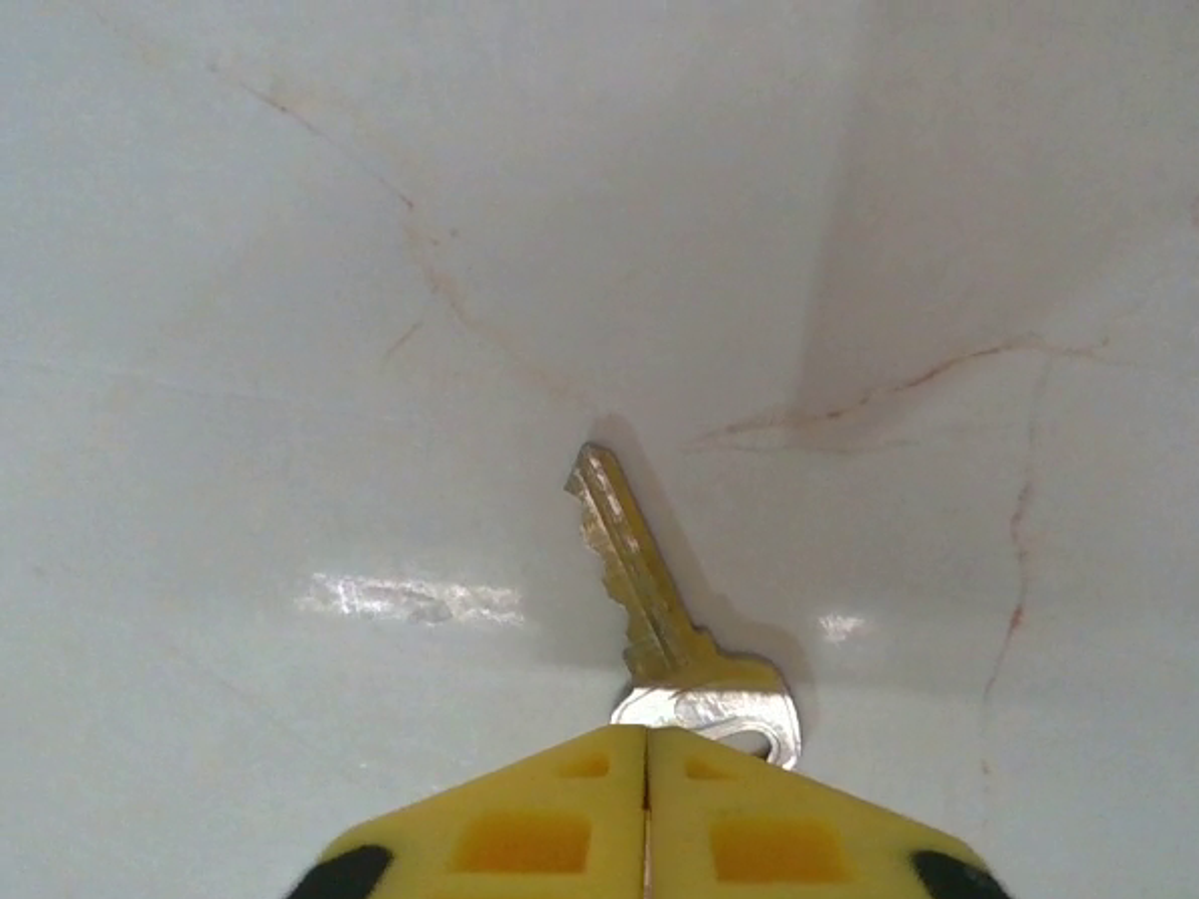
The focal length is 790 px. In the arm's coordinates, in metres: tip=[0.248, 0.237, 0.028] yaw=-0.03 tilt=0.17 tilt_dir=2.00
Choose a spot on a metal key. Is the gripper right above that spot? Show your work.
Metal key: at (691, 684)
Going straight down, the gripper lands at: (658, 699)
Error right in the picture ≈ 0.005 m
Error up in the picture ≈ 0.002 m
Picture right, in the arm's axes = (cos(yaw), sin(yaw)) = (cos(-0.03), sin(-0.03)) = (1.000, -0.030)
Picture up, in the arm's axes = (-sin(yaw), cos(yaw)) = (0.030, 1.000)
Move = error right × picture right + error up × picture up = 0.005 × (1.000, -0.030) + 0.002 × (0.030, 1.000) = (0.005, 0.002) m
Target = tip + move = (0.248, 0.237) + (0.005, 0.002) = (0.253, 0.239) m
Length of the move = √(0.005² + 0.002²) = 0.005 m
Lined up (within 0.02 m)? 0.005 < 0.02, so yes
